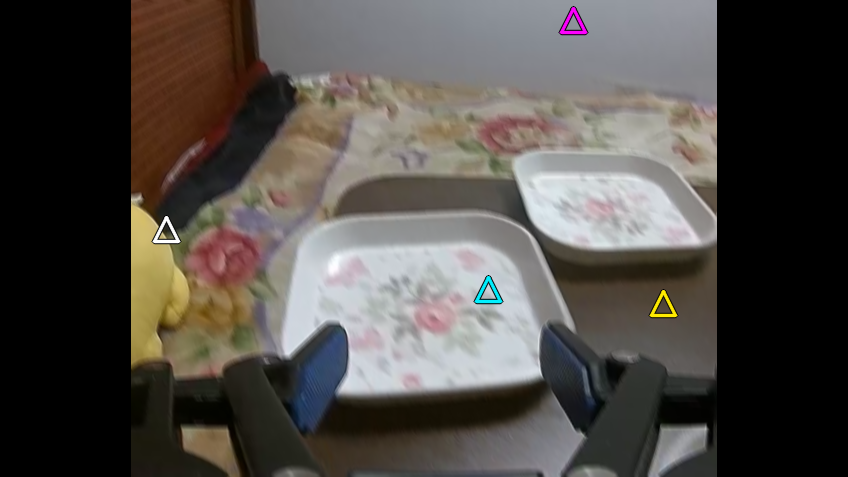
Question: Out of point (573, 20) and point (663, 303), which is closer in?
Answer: Point (663, 303)

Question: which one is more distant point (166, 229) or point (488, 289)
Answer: Point (166, 229)

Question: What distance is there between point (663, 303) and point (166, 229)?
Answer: 670mm

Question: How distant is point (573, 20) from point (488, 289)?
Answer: 1915mm

